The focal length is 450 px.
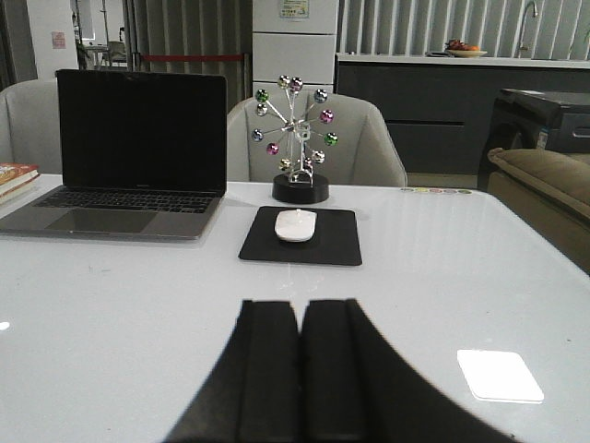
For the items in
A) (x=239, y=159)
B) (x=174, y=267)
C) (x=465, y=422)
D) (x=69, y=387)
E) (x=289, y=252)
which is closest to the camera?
(x=465, y=422)

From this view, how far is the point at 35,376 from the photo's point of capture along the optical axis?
385 mm

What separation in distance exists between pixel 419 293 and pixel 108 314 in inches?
13.57

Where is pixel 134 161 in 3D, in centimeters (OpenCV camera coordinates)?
(-28.6, -8.9, 82.7)

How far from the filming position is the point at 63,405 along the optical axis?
356 mm

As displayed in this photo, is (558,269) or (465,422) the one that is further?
(558,269)

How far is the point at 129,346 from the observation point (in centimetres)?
42.6

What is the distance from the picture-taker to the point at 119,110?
0.81 metres

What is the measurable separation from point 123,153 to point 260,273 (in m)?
0.41

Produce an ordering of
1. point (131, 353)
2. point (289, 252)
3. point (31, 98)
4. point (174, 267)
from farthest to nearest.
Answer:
point (31, 98), point (289, 252), point (174, 267), point (131, 353)

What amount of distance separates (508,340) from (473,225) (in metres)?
0.32

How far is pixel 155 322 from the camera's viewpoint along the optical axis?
46.2 cm

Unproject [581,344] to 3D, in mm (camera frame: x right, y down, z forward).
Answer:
(285, 132, 451)

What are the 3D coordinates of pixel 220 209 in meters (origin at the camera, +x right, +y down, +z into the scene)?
(-0.120, -0.002, 0.765)

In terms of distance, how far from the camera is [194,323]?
462mm

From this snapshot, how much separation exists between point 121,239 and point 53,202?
0.630 ft

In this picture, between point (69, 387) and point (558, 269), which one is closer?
point (69, 387)

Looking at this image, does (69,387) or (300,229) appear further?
(300,229)

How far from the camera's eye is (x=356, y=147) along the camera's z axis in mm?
1041

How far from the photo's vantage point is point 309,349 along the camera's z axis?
0.10m

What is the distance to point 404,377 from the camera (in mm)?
84

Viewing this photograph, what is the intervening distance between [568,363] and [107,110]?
770 mm

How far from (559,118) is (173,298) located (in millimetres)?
1686
